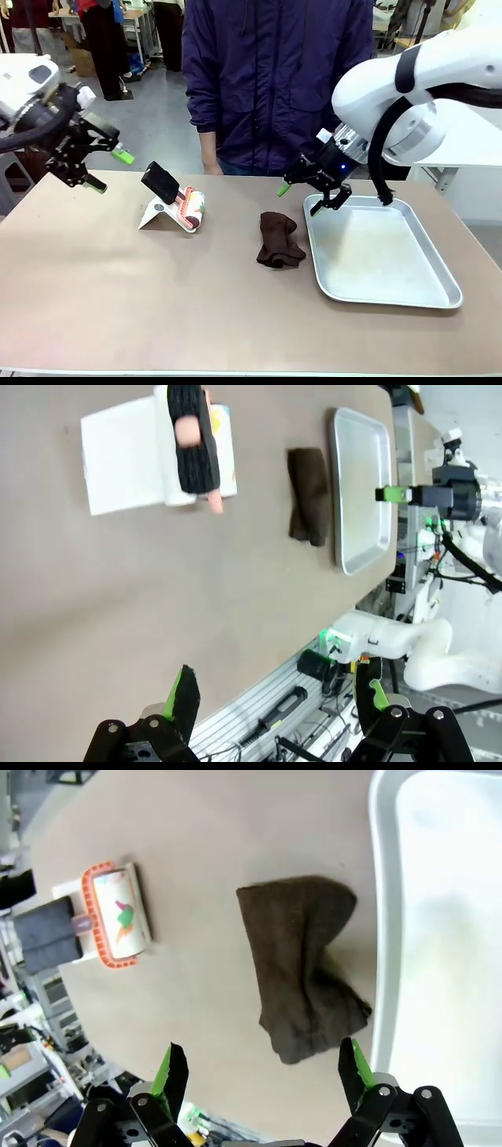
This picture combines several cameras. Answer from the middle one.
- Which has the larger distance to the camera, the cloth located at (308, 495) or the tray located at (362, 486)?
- the tray
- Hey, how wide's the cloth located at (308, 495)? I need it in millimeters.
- 60 millimetres
